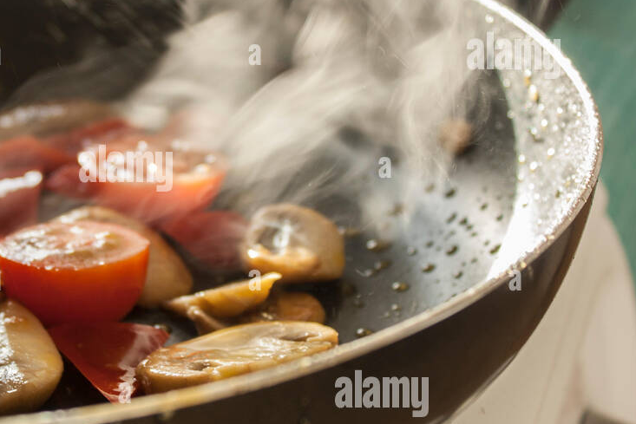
So how far away from us is the sliced mushroom seen at 232,353 in this picture?
Options: 11.1 centimetres | 7.1 centimetres | 17.3 centimetres | 27.1 centimetres
27.1 centimetres
dist the cherry tomato half seen at 74,270 to the sliced mushroom seen at 232,353?
Options: 3.9 centimetres | 6.7 centimetres | 11.5 centimetres
3.9 centimetres
How long would the sliced mushroom seen at 232,353 be if I held it up to a ruler?
Options: 6.0 centimetres | 9.2 centimetres | 2.5 centimetres | 3.9 centimetres
3.9 centimetres
